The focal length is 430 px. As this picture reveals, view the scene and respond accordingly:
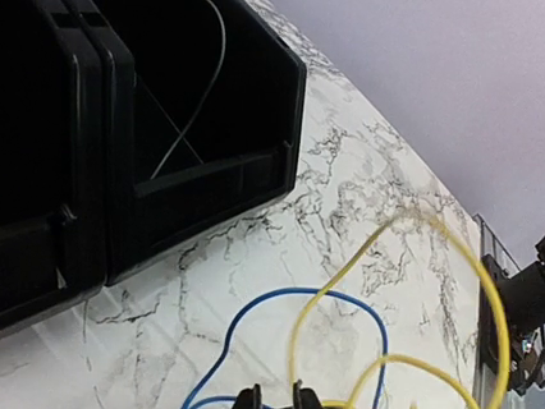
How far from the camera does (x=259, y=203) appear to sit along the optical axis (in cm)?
19.1

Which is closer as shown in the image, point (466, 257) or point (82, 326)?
point (82, 326)

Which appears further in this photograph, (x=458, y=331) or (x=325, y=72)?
(x=325, y=72)

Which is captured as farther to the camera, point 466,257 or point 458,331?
point 466,257

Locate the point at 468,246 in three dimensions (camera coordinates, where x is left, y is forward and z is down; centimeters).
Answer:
(-22.4, 45.8, 4.9)

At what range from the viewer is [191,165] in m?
0.223

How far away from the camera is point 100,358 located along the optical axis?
13.2cm

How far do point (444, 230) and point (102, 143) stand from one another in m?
0.394

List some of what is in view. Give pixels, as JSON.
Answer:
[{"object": "thin grey wire", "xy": [223, 32]}]

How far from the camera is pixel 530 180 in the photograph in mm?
536

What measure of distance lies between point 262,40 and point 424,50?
427 mm

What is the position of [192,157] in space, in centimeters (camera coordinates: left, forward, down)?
(4.3, 22.8, -2.5)

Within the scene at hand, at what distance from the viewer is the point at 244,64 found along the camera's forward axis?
20.4cm

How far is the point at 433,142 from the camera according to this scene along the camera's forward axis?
576 millimetres

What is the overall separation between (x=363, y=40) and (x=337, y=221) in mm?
380

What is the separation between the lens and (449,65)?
0.534 m

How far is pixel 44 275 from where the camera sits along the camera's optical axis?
3.95 inches

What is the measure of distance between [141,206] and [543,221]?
60.2cm
